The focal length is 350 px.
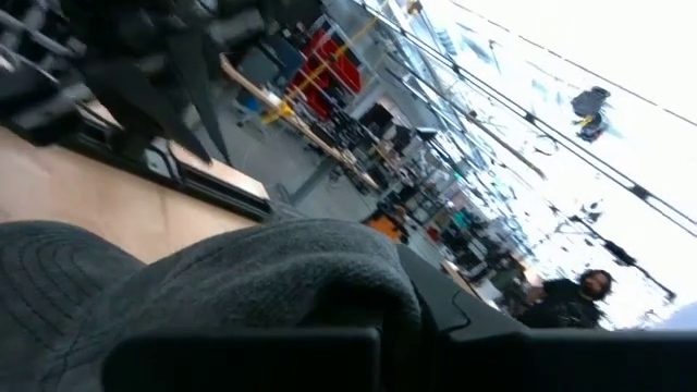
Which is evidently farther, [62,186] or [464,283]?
[464,283]

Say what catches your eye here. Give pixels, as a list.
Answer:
- grey fabric [218, 294]

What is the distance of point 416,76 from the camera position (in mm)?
4988

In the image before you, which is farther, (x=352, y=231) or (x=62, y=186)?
(x=62, y=186)

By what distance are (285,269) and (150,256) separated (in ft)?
1.523

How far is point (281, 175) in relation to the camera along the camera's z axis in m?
3.830

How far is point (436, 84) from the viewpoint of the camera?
16.275ft

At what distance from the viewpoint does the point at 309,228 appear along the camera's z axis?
0.283 feet

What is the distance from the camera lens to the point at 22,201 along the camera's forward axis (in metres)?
0.370

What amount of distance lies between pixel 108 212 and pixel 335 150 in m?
2.506

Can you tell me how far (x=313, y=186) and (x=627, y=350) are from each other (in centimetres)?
336.0

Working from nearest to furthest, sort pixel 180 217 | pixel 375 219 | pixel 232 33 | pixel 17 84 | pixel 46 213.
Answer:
1. pixel 17 84
2. pixel 232 33
3. pixel 46 213
4. pixel 180 217
5. pixel 375 219

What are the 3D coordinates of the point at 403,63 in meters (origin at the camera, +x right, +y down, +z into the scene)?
(0.770, -1.922, 4.973)

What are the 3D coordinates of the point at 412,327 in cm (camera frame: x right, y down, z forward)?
(1.2, 2.5, 6.7)

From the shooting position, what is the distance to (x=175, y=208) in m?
0.570

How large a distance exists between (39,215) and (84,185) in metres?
0.086

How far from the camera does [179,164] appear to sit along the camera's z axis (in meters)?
0.630

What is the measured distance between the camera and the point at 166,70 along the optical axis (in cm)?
22.0
